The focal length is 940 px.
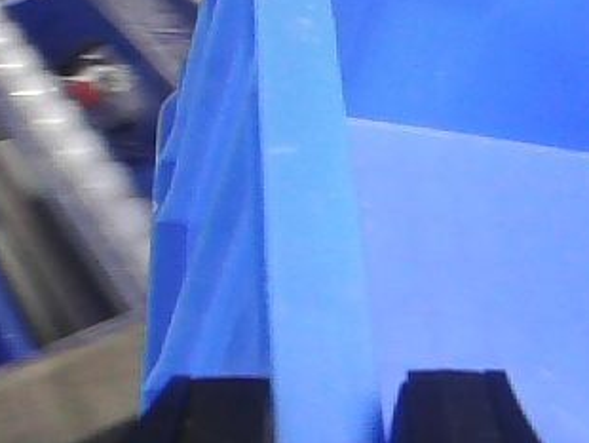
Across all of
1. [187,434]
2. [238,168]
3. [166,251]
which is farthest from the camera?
[166,251]

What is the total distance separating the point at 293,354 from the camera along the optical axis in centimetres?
11.8

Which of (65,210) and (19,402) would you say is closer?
(19,402)

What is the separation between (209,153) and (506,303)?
0.454ft

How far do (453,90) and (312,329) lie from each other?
0.878 feet

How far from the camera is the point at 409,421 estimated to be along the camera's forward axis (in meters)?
0.103

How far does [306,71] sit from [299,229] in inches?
1.07

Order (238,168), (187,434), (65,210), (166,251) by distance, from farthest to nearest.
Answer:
(65,210) > (166,251) > (238,168) > (187,434)

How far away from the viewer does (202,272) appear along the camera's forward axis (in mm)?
215

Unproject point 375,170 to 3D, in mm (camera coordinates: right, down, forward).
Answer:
(33, -21, 386)

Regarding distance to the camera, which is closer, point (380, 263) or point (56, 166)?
point (380, 263)

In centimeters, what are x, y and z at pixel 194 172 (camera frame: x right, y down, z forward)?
(-3.1, -1.5, 29.1)

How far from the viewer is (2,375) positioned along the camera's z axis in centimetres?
39.2

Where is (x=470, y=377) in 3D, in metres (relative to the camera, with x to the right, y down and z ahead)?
(0.020, 0.017, 0.106)

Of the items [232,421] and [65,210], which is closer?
[232,421]

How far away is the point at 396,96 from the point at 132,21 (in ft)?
1.064

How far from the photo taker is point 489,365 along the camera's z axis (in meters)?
0.326

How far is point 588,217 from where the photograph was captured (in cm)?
38.2

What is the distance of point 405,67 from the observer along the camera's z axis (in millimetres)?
350

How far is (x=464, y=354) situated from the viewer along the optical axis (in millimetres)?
308

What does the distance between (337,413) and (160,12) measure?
1.873ft

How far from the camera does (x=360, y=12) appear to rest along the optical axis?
1.126 ft
